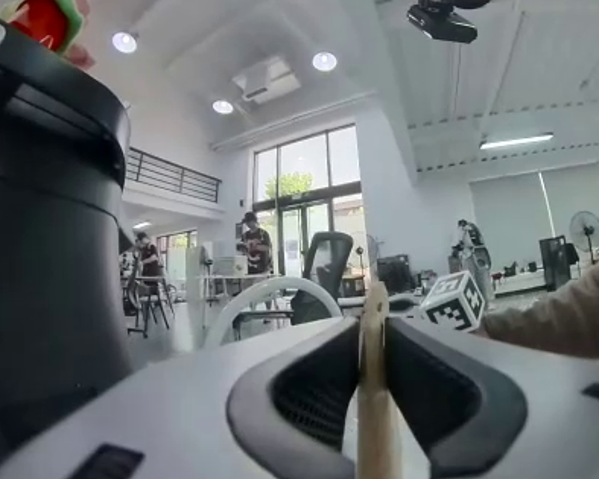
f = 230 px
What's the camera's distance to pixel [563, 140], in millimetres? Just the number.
2293
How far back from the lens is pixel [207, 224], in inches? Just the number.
272.6
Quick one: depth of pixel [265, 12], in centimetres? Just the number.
333.6
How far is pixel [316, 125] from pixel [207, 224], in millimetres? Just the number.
4217
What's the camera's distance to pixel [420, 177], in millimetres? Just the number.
4221
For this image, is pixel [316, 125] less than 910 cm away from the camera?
yes
